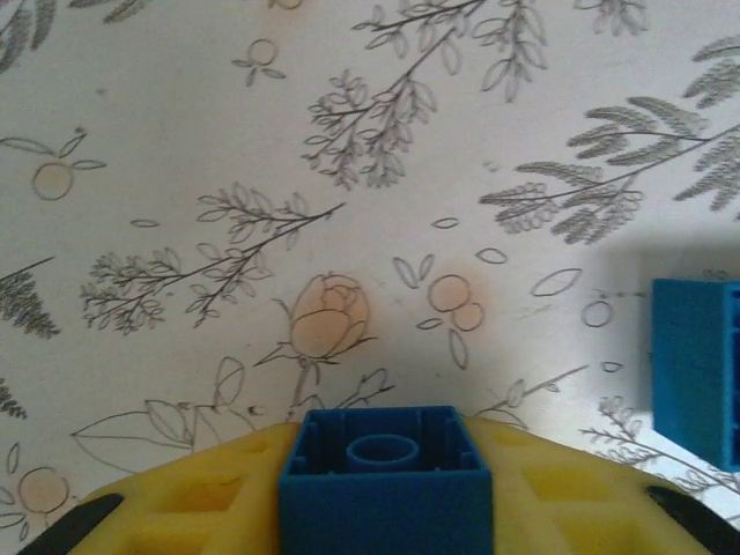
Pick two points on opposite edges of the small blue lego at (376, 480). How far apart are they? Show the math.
Actual size ≈ 3.2 cm
Opposite edges: (279, 480), (490, 480)
Apparent size = 490 - 279 = 211 px
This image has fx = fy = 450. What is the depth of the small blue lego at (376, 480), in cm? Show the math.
Distance = focal length * actual size / apparent size = 450 * 3.2 / 211 = 6.8 cm
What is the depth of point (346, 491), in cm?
6.8
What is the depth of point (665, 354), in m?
0.09
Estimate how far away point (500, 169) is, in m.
0.10
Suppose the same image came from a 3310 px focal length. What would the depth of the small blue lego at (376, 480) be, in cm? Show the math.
Distance = focal length * actual size / apparent size = 3310 * 3.2 / 211 = 50.2 cm
